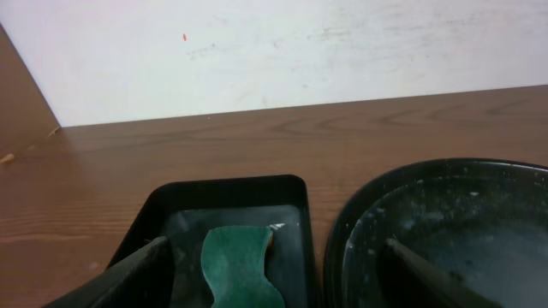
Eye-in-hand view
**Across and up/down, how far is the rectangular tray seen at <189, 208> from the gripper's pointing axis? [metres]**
Move 0.11 m to the left and 0.15 m down.

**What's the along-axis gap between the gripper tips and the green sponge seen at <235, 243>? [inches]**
I'd say 5 in.

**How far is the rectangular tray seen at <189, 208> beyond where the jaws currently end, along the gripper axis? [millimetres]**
Approximately 221 mm.

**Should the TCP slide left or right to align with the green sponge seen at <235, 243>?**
Left!

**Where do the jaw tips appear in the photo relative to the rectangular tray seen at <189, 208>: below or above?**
The jaw tips appear below the rectangular tray seen at <189, 208> in the photo.

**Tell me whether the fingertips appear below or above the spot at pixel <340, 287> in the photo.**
In the photo, the fingertips are above the spot at pixel <340, 287>.

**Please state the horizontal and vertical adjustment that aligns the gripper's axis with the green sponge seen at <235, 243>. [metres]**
To center the green sponge seen at <235, 243> on the tool axis, the gripper moves 0.04 m to the left and 0.12 m down.

